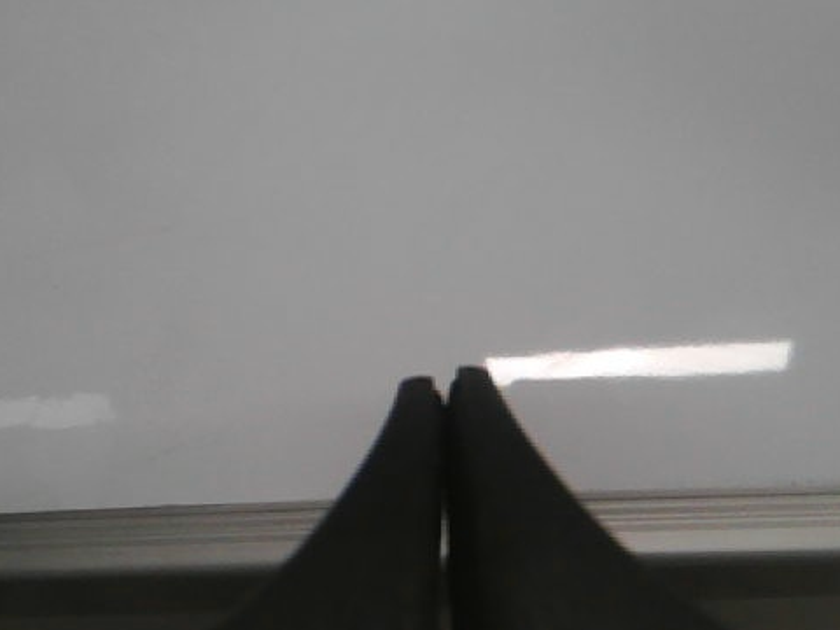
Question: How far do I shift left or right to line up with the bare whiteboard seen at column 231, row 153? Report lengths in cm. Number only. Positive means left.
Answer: +7.1

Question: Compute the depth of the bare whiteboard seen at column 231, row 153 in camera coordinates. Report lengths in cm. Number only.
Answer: 28.9

